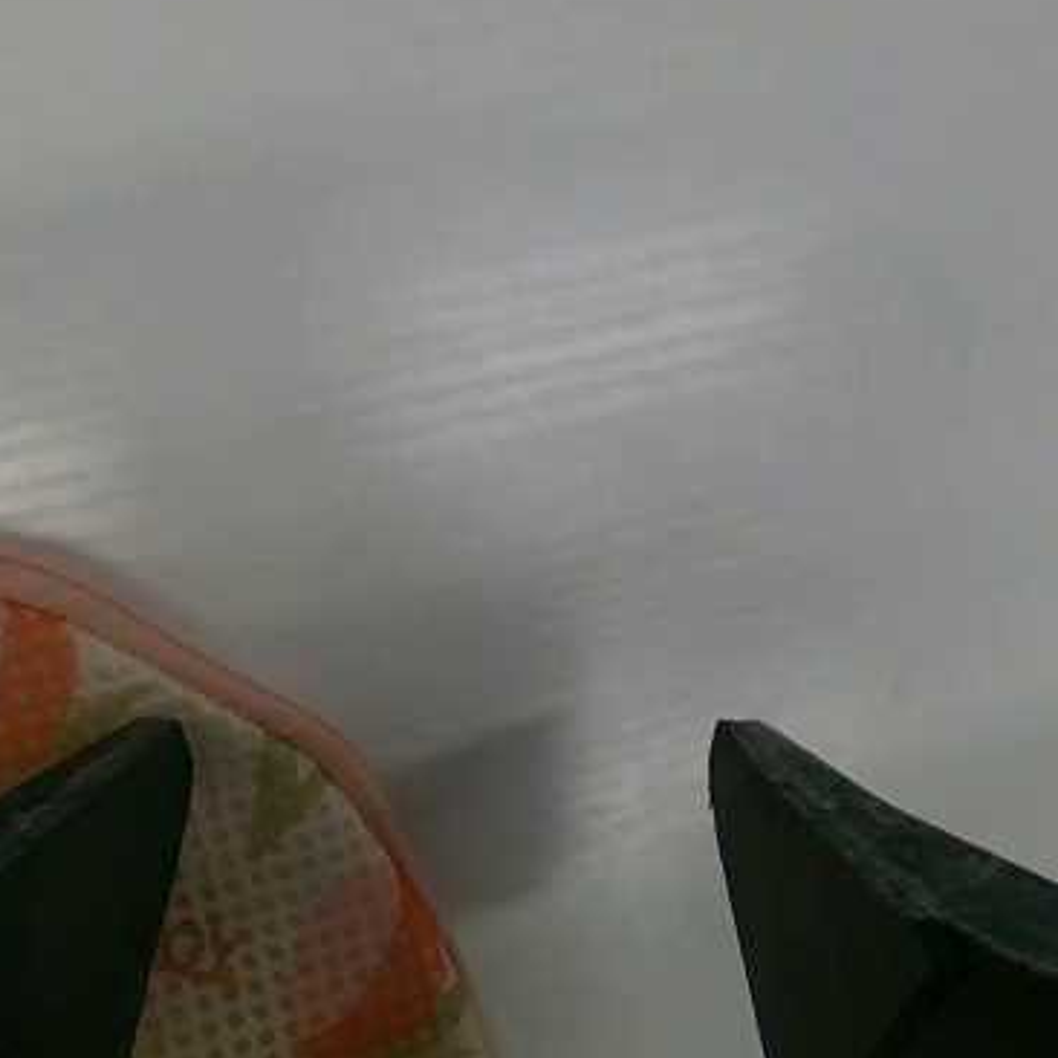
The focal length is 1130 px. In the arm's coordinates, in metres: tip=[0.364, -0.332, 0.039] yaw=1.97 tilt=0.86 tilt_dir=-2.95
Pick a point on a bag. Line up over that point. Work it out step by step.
Bag: pixel (319, 1042)
Where the gripper would land: (416, 715)
Offset right in the image: about -0.017 m
Offset up in the image: about -0.041 m
Image right, in the arm's axes = (cos(yaw), sin(yaw)) = (cos(1.97), sin(1.97)) = (-0.389, 0.921)
Image up, in the arm's axes = (-sin(yaw), cos(yaw)) = (-0.921, -0.389)
Move = offset right * image right + offset up * image up = -0.017 * (-0.389, 0.921) + (-0.041) * (-0.921, -0.389) = (0.044, 0.000) m
New position = tip + move = (0.364, -0.332) + (0.044, 0.000) = (0.408, -0.332) m
Distance to move = sqrt(0.044^2 + 0.000^2) = 0.044 m
Lined up before moving (within 0.02 m)? 0.044 >= 0.02, so no
